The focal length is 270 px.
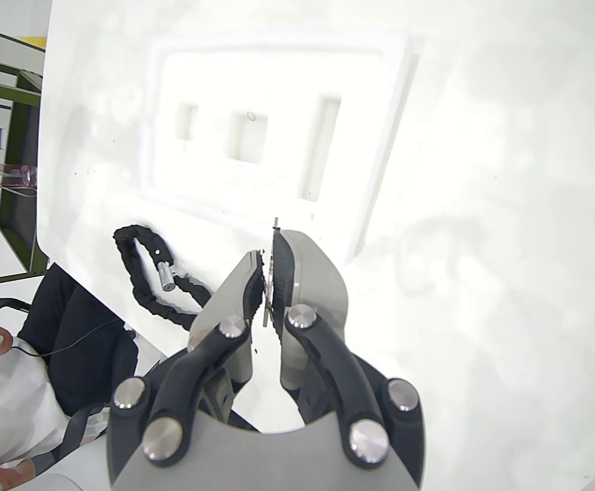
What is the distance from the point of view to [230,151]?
309 mm

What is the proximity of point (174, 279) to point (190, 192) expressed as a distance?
0.138 meters

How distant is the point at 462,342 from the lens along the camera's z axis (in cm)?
27.2

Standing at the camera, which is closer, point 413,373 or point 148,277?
point 413,373

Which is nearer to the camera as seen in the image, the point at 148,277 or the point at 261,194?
the point at 261,194

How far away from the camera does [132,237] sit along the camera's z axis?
41.1 centimetres

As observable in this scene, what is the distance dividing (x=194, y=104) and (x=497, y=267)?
369 mm

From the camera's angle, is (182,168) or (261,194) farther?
(182,168)

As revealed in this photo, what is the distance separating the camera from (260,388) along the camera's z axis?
1.249 ft

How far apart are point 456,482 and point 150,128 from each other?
56.2 centimetres

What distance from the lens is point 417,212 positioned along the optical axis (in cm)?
27.0

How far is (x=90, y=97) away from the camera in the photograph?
427 millimetres

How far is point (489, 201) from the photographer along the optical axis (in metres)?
0.246

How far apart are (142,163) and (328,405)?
0.387m

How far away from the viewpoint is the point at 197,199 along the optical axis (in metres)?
0.330

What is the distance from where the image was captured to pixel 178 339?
436mm

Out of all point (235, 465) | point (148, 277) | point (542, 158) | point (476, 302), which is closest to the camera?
point (235, 465)

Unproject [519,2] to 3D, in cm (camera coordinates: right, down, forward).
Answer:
(18.3, -19.8, 21.3)

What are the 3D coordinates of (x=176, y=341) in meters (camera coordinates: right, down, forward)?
(-0.208, 0.163, 0.437)

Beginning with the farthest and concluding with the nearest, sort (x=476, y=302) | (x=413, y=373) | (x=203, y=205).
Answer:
1. (x=203, y=205)
2. (x=413, y=373)
3. (x=476, y=302)

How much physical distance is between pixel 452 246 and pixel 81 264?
65.3 cm

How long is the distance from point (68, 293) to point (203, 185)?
652 mm

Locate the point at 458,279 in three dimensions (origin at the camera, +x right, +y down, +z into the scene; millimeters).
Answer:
(151, 33, 265)
